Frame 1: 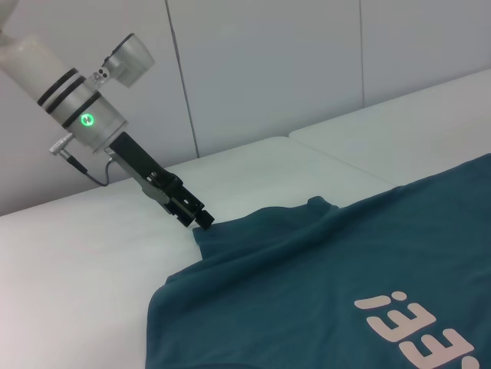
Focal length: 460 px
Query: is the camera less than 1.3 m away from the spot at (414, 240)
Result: Yes.
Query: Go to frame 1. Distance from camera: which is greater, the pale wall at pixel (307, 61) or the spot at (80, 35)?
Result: The pale wall at pixel (307, 61).
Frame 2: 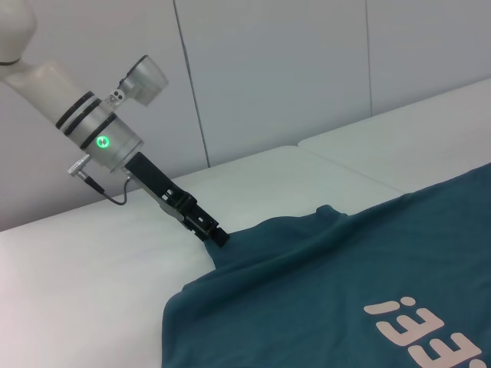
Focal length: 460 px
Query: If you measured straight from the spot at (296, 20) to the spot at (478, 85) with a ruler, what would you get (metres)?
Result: Approx. 0.509 m.
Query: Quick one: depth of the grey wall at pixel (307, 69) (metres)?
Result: Approx. 0.916 m.
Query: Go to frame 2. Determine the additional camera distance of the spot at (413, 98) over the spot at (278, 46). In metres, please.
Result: Approx. 0.171 m.
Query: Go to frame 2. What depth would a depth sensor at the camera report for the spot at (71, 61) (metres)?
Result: Approx. 0.753 m.
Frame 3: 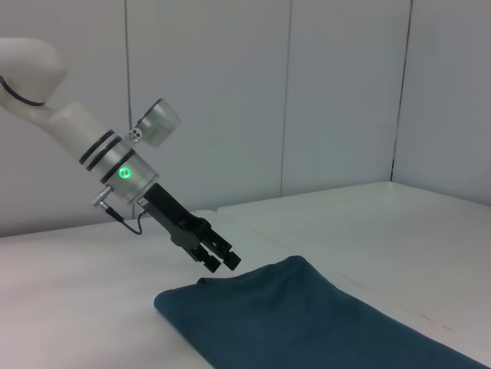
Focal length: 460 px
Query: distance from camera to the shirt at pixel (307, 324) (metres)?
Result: Approx. 0.579 m.
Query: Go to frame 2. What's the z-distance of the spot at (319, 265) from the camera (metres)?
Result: Approx. 0.530 m.
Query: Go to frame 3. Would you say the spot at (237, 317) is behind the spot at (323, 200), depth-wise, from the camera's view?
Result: No.
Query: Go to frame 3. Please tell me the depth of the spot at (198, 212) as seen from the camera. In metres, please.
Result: Approx. 1.022 m.
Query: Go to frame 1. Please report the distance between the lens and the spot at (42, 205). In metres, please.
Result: Approx. 0.771 m.
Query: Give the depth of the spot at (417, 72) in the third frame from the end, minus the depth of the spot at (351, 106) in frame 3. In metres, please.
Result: -0.166 m.
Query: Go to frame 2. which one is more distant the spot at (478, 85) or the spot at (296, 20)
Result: The spot at (478, 85).
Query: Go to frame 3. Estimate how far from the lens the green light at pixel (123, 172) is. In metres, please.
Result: Approx. 0.530 m.
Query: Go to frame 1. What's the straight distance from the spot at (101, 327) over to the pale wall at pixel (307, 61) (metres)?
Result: Approx. 0.640 m.
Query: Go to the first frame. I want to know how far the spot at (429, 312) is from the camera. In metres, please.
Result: Approx. 0.421 m.
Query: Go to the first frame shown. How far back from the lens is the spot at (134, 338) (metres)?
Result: Approx. 0.445 m.
